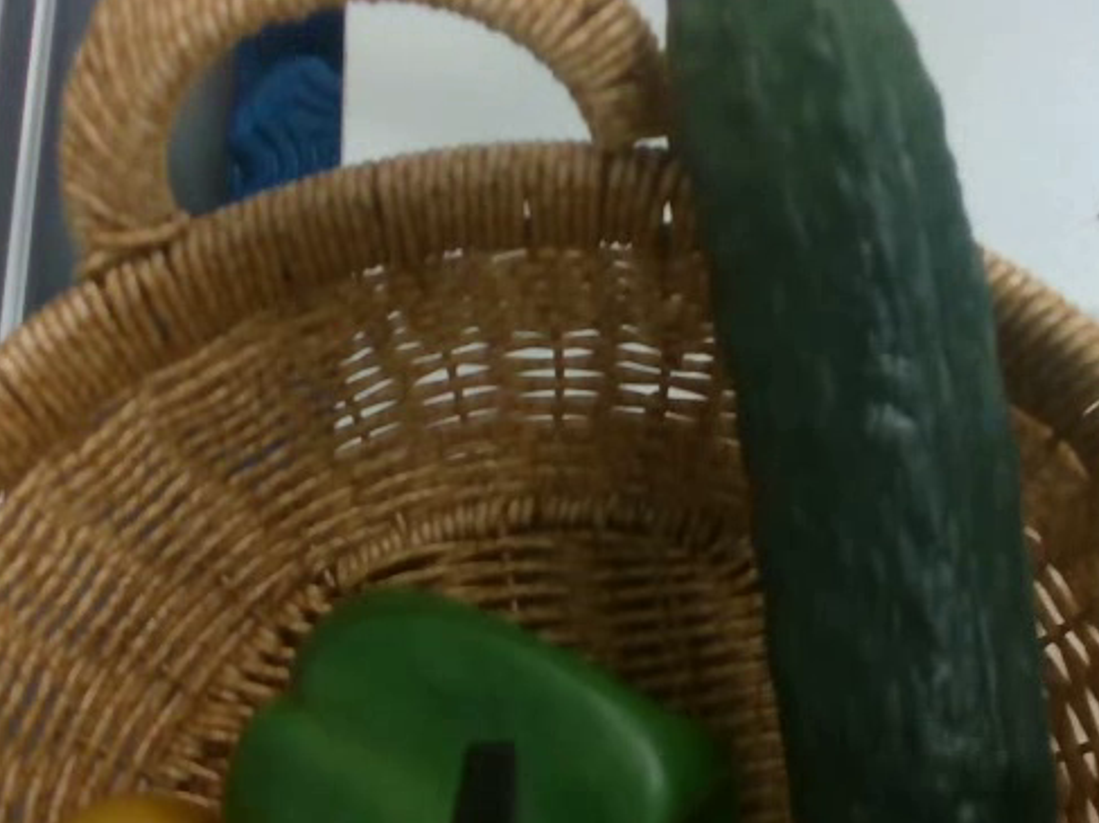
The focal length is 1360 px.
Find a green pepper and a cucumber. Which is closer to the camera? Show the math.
Green pepper: pixel (409, 675), depth ~ 22.1 cm
Cucumber: pixel (849, 291), depth ~ 18.8 cm
Comparison: 18.8 < 22.1
Closer: cucumber
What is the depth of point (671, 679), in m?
0.287
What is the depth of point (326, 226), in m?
0.251
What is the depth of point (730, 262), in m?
0.198
